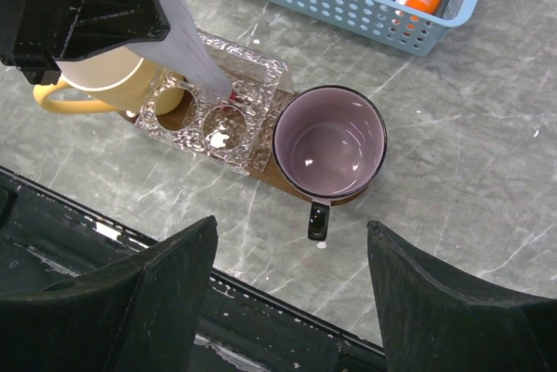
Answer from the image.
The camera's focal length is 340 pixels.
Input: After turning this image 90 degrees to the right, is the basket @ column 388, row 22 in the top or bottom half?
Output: bottom
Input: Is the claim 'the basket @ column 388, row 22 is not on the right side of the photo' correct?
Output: no
